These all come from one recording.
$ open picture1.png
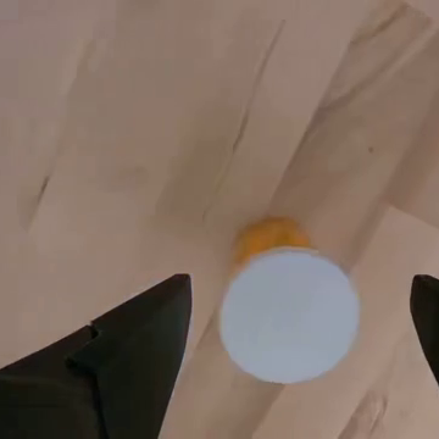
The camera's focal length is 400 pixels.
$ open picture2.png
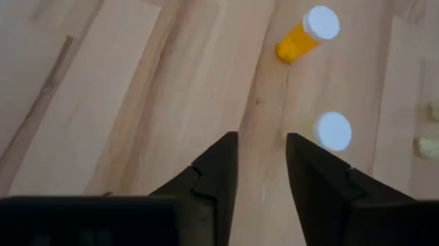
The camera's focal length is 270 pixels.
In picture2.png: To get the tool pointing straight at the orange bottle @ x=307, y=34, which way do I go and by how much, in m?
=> Slide 0.038m right and 0.033m up.
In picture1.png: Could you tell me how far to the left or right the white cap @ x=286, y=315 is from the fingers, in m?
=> I'd say 0.005m left.
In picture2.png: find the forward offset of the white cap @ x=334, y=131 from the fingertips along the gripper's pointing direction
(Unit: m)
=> About 0.066m, forward only.
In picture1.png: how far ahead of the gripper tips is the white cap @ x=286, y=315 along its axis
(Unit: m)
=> Close to 0.007m.
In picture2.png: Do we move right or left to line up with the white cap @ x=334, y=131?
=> I'm going with right.
